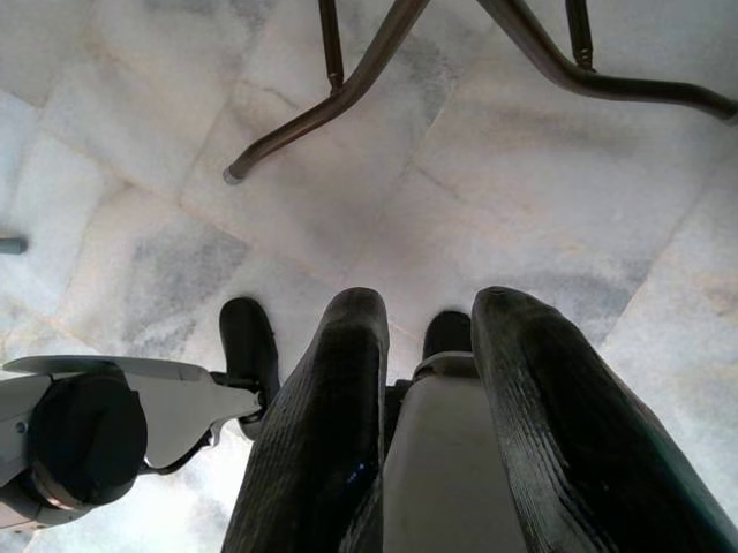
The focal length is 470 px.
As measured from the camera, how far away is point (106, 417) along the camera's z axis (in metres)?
0.311

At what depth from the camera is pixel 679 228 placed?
57.5 cm

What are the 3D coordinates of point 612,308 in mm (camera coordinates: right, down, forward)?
(302, 44, 585)

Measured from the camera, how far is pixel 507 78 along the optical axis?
0.603 m

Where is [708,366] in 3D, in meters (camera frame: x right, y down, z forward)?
(0.411, 0.115, 0.570)

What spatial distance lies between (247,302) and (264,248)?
0.261 ft

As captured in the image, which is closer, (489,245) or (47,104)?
(489,245)

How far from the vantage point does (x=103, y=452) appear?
0.301 m

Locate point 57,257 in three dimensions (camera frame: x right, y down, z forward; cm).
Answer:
(-48.9, -2.4, 71.3)

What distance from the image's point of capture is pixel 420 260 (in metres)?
0.620

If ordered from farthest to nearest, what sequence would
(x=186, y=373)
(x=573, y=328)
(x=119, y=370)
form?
(x=186, y=373), (x=119, y=370), (x=573, y=328)

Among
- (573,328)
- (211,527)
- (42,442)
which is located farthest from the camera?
(211,527)

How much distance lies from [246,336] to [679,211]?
0.576m

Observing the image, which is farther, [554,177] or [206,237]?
[206,237]

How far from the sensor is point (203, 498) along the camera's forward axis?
66.2cm

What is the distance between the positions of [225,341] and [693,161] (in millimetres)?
644

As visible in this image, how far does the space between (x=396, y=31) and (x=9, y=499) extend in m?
0.388

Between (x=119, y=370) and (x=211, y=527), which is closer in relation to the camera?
(x=119, y=370)

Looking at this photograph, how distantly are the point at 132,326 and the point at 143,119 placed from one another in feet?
1.023

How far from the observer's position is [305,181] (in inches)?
25.49

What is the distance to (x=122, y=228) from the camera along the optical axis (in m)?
0.694

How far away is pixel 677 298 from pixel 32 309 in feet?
3.018

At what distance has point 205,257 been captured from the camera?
0.670 m
